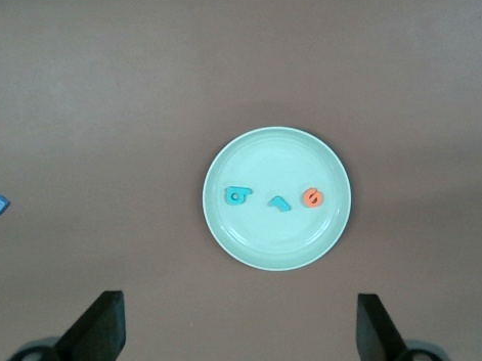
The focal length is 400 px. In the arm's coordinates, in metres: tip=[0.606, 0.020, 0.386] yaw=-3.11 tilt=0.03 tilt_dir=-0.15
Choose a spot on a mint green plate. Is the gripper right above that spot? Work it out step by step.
Mint green plate: at (282, 162)
Where the gripper would land: (268, 170)
Error right in the image ≈ 0.021 m
Error up in the image ≈ 0.011 m
Image right, in the arm's axes = (cos(yaw), sin(yaw)) = (cos(-3.11), sin(-3.11)) = (-1.000, -0.032)
Image up, in the arm's axes = (-sin(yaw), cos(yaw)) = (0.032, -1.000)
Move = error right · image right + error up · image up = 0.021 · (-1.000, -0.032) + 0.011 · (0.032, -1.000) = (-0.021, -0.012) m
New position = tip + move = (0.606, 0.020) + (-0.021, -0.012) = (0.585, 0.008) m
Distance to move = √((-0.021)² + (-0.012)²) = 0.024 m
Lined up (within 0.02 m)? 0.024 ≥ 0.02, so no
